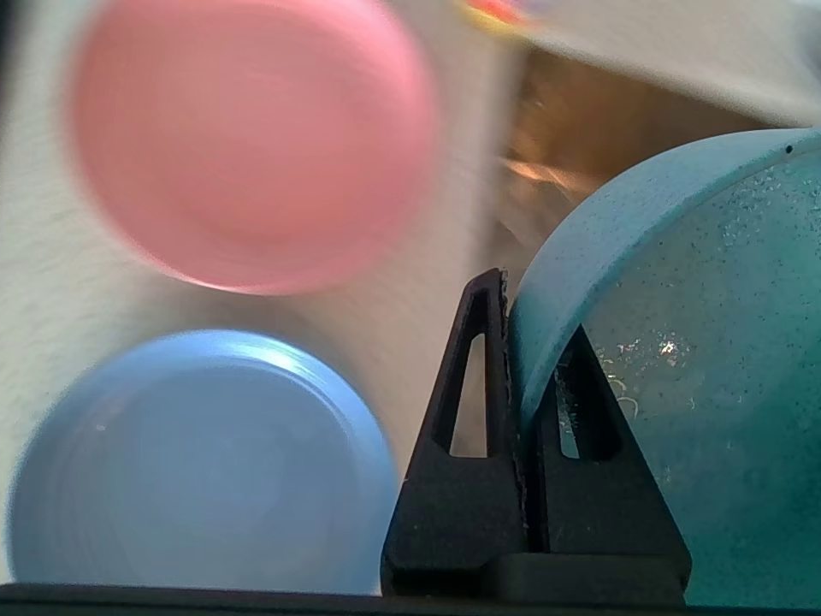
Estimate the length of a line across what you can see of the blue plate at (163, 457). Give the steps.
Physical size ≈ 20.3 cm
Opposite edges: (24, 452), (395, 466)
Size in the image = √((395 - 24)² + (466 - 452)²) = 371 px
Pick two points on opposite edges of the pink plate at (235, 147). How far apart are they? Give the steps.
Physical size ≈ 21.9 cm
Opposite edges: (68, 147), (437, 147)
Size in the image = 437 - 68 = 369 px
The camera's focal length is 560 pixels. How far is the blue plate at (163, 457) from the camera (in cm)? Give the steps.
Distance from the camera = focal length × physical size / size in the image = 560 × 20.3 / 371 = 30.6 cm
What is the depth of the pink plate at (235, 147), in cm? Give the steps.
Distance from the camera = focal length × physical size / size in the image = 560 × 21.9 / 369 = 33.2 cm
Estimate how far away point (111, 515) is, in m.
0.32
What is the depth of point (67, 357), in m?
0.32
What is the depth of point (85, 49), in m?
0.33
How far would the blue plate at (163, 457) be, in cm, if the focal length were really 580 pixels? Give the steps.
Distance from the camera = focal length × physical size / size in the image = 580 × 20.3 / 371 = 31.7 cm
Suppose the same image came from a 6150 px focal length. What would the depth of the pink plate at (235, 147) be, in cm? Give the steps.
Distance from the camera = focal length × physical size / size in the image = 6150 × 21.9 / 369 = 365.0 cm
